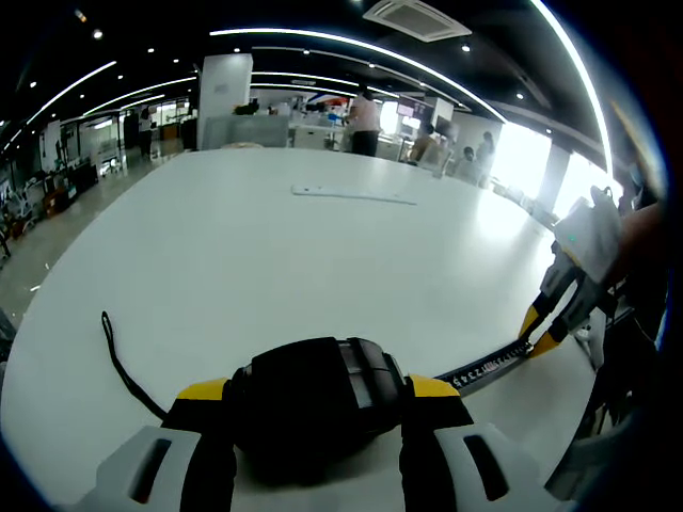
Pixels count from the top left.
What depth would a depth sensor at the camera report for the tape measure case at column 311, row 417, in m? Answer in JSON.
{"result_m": 0.062}
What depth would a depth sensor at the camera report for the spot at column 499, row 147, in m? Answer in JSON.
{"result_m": 3.482}
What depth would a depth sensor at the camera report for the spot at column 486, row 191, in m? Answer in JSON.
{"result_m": 1.121}
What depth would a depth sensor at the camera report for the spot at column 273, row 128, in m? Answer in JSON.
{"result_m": 0.938}
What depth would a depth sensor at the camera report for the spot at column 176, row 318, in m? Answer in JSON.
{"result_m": 0.169}
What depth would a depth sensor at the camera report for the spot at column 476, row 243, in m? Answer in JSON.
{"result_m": 0.401}
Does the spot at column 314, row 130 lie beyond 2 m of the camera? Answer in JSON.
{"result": true}
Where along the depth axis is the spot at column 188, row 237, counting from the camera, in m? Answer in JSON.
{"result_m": 0.266}
